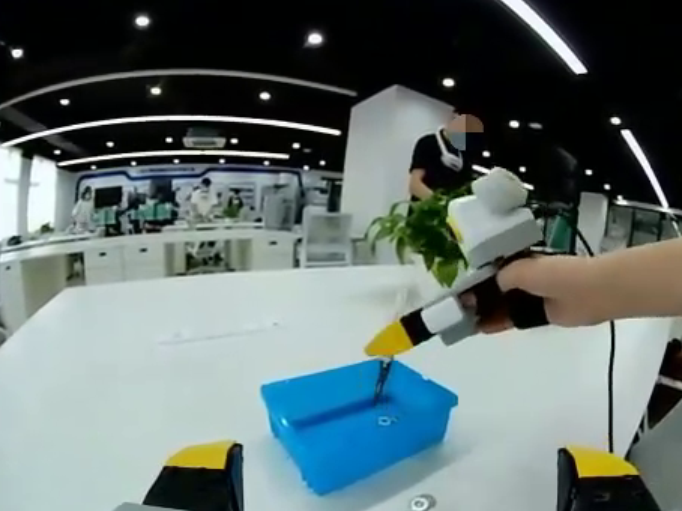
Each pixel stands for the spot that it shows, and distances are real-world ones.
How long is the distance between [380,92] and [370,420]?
12.509ft

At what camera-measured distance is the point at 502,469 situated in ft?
0.722

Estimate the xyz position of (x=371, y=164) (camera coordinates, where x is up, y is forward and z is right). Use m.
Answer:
(1.035, 3.495, 0.319)

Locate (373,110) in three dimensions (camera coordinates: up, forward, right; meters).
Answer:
(1.759, 3.545, 0.316)

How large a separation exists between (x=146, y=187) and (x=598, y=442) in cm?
602.6

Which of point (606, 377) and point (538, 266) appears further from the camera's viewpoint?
point (606, 377)

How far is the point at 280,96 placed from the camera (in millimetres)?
4189

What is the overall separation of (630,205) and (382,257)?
4594mm

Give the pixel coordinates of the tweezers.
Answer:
(382,380)

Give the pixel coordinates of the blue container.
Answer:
(340, 438)

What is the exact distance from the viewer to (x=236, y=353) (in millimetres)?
478

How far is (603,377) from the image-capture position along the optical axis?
14.43 inches

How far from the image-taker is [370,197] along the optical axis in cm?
347.0

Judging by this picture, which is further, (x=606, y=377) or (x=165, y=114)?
(x=165, y=114)

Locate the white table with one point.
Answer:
(86,384)

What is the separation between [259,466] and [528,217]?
0.320 m

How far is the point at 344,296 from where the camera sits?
2.799 feet

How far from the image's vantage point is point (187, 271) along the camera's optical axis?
4.304 meters

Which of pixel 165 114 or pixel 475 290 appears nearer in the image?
pixel 475 290

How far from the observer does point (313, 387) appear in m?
0.317
